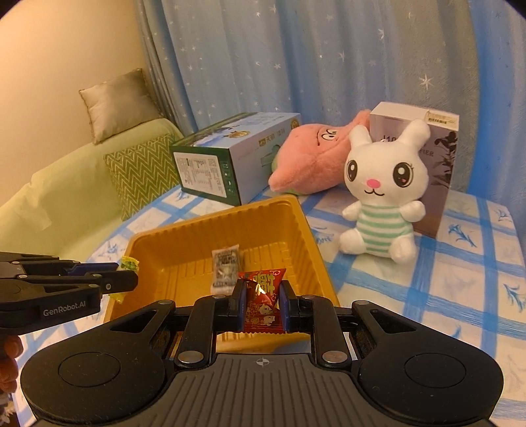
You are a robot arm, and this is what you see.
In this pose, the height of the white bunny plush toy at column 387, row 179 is 17.2 cm.
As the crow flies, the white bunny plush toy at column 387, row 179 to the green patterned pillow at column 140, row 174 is 115.0 cm.
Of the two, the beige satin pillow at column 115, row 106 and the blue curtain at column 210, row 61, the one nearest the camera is the blue curtain.
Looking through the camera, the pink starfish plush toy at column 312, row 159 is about 41.5 cm away.
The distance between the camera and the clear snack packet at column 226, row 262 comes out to 34.0 cm.
